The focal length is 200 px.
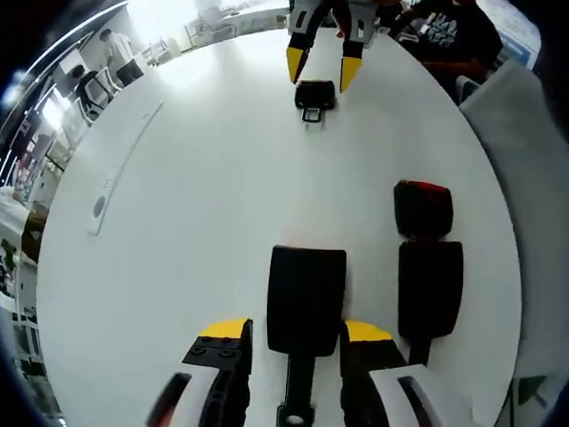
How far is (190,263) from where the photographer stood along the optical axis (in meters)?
0.168

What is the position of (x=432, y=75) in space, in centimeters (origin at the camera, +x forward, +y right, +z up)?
(25.1, 29.1, 28.3)

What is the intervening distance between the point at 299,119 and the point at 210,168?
0.116 metres

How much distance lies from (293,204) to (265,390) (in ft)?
0.537

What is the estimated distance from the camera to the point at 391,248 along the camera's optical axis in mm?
148

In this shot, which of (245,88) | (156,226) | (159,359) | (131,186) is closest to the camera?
(159,359)

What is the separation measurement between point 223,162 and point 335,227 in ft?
0.444

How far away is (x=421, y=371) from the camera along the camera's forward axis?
0.126 feet

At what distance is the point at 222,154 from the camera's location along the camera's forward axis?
213mm

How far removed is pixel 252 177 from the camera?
194mm

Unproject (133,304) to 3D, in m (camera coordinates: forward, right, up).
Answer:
(0.159, -0.167, -0.097)

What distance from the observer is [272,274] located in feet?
0.413

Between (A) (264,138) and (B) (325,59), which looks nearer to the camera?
(A) (264,138)

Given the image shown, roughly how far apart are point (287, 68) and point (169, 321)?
39.2cm

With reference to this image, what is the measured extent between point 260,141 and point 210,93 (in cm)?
17.0

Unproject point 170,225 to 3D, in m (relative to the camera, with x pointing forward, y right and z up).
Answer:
(0.187, -0.120, -0.011)

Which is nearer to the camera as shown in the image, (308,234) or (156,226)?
(308,234)

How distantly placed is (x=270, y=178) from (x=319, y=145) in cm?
6.3

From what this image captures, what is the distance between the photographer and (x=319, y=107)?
0.217 m

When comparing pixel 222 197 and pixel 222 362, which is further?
pixel 222 197

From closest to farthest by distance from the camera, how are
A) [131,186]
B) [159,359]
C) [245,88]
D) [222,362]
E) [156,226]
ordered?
1. [222,362]
2. [159,359]
3. [156,226]
4. [131,186]
5. [245,88]

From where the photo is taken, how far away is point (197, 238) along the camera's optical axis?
0.177m

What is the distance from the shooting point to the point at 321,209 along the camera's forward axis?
171 millimetres
